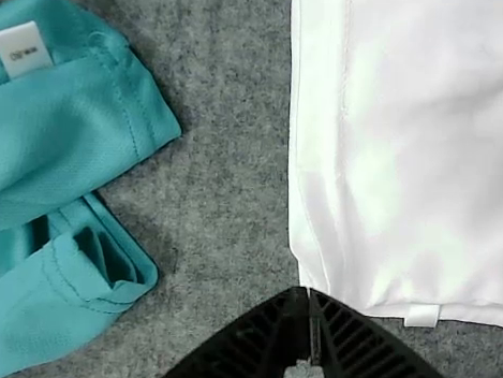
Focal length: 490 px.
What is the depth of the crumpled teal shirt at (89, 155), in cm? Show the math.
Real size ≈ 13.1 cm
Edges: (89, 12), (89, 340)
Size in the image = 340 - 12 = 328 px
Distance from the camera = focal length · real size / size in the image = 490 · 13.1 / 328 = 19.6 cm
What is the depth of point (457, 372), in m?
0.231
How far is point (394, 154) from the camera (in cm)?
20.5
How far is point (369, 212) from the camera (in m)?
0.209
